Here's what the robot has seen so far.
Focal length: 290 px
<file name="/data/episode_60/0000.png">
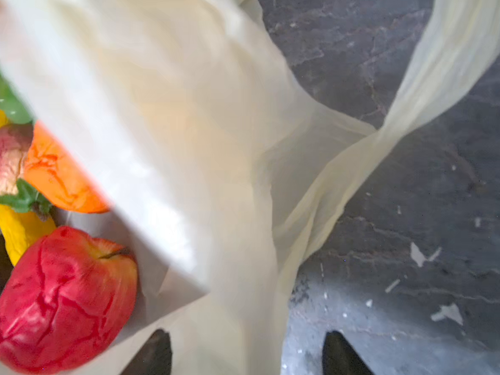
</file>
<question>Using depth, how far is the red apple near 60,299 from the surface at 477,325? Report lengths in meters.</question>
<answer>Around 0.189 meters, point to point.</answer>
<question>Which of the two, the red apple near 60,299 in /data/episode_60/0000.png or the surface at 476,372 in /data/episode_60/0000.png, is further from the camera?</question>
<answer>The red apple near 60,299 in /data/episode_60/0000.png, by depth.</answer>
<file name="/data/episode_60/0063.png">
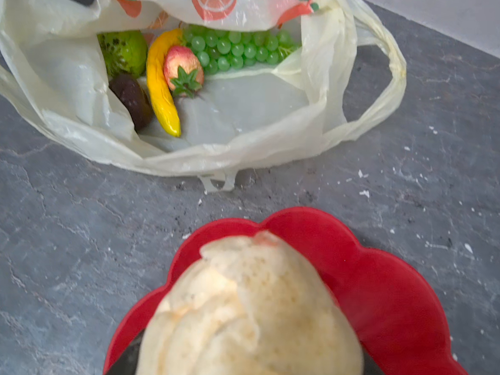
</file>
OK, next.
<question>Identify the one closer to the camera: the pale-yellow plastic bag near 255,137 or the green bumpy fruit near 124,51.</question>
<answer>The pale-yellow plastic bag is the nearer one.</answer>
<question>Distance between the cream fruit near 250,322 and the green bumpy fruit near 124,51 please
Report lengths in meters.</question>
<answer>It comes to 0.373 meters.</answer>
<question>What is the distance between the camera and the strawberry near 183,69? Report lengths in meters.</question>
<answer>It's 0.341 meters away.</answer>
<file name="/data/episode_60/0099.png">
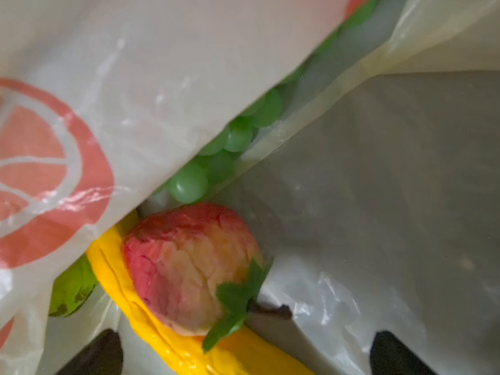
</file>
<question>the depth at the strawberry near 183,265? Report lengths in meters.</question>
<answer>Estimated at 0.109 meters.</answer>
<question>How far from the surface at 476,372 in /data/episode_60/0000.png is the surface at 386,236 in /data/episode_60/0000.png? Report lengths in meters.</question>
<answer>About 0.059 meters.</answer>
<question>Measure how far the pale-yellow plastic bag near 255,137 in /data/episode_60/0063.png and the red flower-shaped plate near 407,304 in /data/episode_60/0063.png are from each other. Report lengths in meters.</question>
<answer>Best guess: 0.177 meters.</answer>
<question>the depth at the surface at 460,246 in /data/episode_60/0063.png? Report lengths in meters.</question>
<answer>Roughly 0.299 meters from the viewpoint.</answer>
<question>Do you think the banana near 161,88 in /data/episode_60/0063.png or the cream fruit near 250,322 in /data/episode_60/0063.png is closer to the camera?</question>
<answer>That's the cream fruit.</answer>
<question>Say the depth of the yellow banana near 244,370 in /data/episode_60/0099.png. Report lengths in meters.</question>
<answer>It's about 0.123 meters away.</answer>
